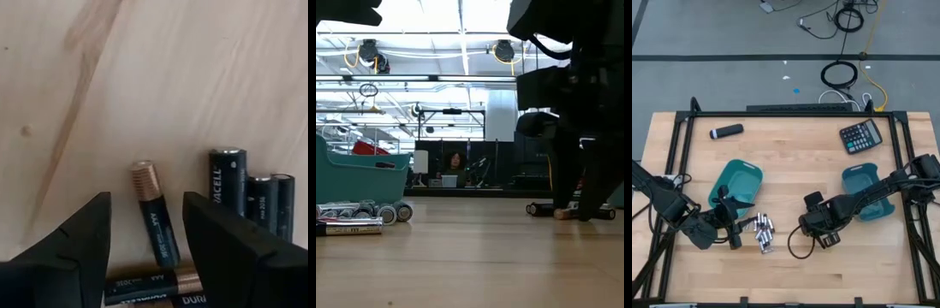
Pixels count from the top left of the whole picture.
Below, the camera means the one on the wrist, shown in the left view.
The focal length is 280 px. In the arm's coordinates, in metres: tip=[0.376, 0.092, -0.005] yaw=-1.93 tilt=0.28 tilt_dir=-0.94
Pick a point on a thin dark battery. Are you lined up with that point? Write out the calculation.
Thin dark battery: pixel (155, 217)
Where the gripper would land: (147, 203)
Error right in the picture: about 0.003 m
Error up in the picture: about -0.004 m
Picture right, in the arm's axes = (cos(yaw), sin(yaw)) = (cos(-1.93), sin(-1.93)) = (-0.352, -0.936)
Picture up, in the arm's axes = (-sin(yaw), cos(yaw)) = (0.936, -0.352)
Move = error right * picture right + error up * picture up = 0.003 * (-0.352, -0.936) + (-0.004) * (0.936, -0.352) = (-0.005, -0.001) m
New position = tip + move = (0.376, 0.092) + (-0.005, -0.001) = (0.371, 0.091) m
Distance to move = sqrt((-0.005)^2 + (-0.001)^2) = 0.005 m
Lined up (within 0.02 m)? 0.005 < 0.02, so yes
